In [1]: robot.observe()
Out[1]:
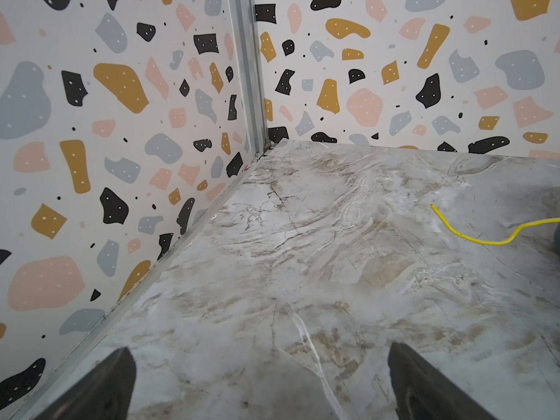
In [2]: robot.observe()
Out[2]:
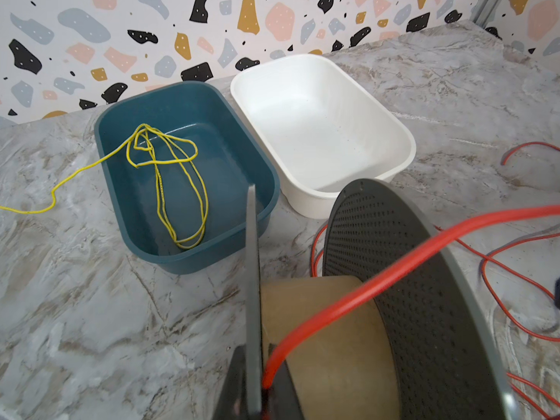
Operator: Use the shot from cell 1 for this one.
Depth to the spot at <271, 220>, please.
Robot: 32.7 cm.
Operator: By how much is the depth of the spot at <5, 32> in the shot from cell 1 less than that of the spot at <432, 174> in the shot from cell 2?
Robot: 18.5 cm.
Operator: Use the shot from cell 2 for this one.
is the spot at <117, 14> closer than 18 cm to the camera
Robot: Nope.
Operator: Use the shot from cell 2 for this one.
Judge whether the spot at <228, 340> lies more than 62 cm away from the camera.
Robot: Nope.
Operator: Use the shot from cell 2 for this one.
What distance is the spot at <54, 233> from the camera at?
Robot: 29.7 cm.
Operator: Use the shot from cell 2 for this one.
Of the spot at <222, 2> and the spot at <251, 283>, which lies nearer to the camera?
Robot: The spot at <251, 283>.
